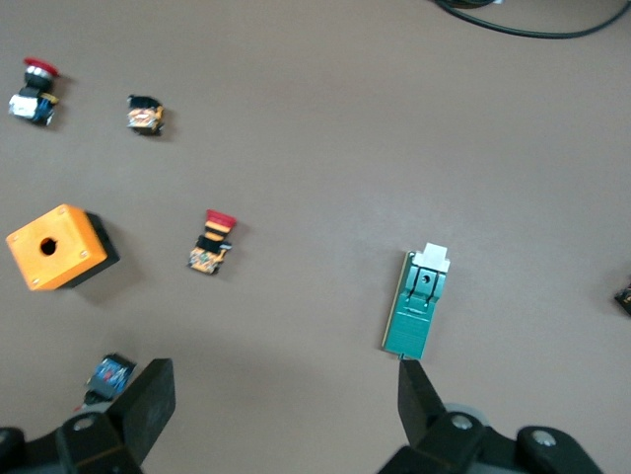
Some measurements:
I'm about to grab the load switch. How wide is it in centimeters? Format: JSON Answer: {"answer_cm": 4.7}
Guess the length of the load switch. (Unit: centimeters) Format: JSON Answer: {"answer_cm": 13.8}
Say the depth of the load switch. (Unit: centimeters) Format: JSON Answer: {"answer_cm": 44.0}
